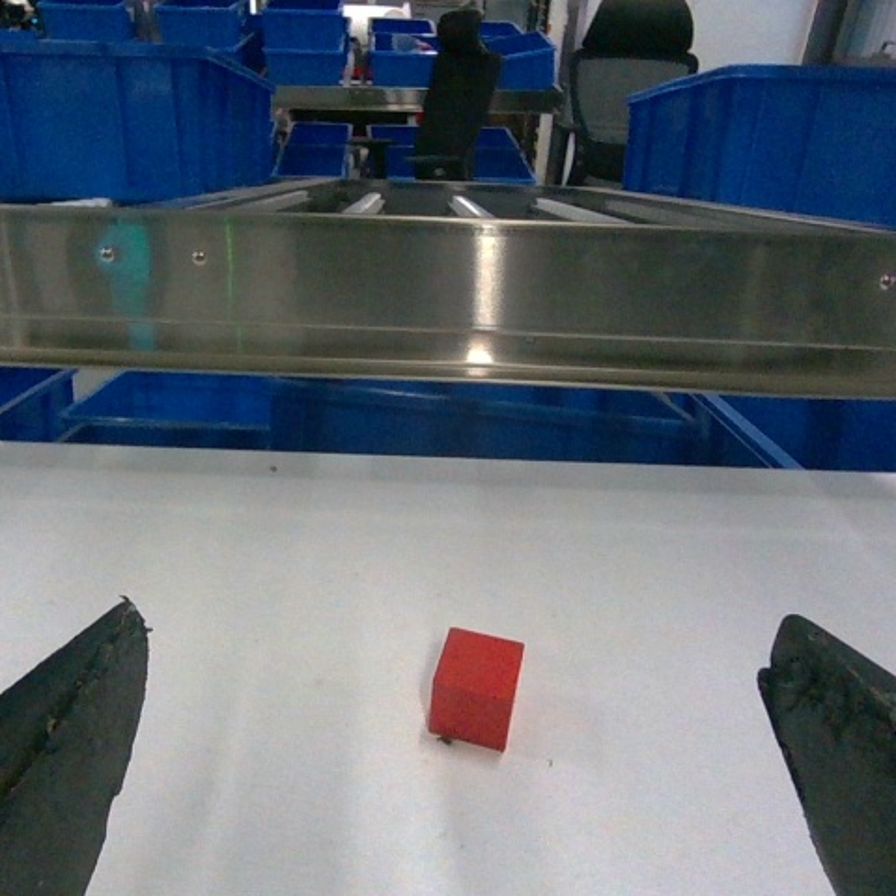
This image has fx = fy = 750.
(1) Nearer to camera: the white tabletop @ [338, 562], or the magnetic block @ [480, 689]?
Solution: the magnetic block
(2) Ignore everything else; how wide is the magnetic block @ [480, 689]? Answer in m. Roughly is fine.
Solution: 0.03m
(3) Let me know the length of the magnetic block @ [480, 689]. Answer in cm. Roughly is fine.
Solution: 5cm
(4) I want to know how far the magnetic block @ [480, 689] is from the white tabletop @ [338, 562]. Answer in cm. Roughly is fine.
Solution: 15cm
